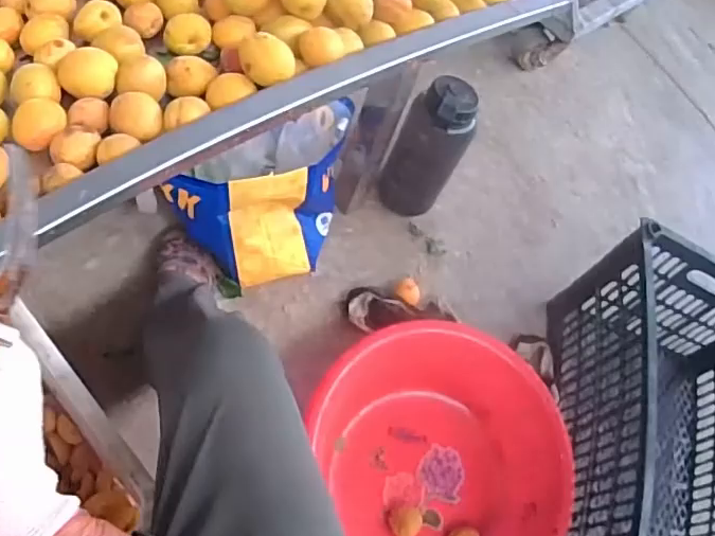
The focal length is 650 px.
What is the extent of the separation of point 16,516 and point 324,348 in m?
0.737

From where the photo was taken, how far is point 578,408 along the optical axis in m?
0.922

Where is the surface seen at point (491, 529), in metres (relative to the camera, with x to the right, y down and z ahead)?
(0.208, 0.353, 0.866)

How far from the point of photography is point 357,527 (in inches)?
32.46

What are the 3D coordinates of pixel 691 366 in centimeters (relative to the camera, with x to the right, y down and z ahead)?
(65.8, 14.4, 113.0)

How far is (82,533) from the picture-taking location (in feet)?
0.742

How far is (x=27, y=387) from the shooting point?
0.801ft

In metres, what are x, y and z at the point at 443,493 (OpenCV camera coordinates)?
(0.133, 0.309, 0.886)

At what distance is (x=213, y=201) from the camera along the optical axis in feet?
2.611

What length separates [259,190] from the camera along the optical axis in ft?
2.575

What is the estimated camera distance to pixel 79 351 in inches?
32.30

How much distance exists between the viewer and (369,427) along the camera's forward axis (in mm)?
876

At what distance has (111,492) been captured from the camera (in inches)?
23.93
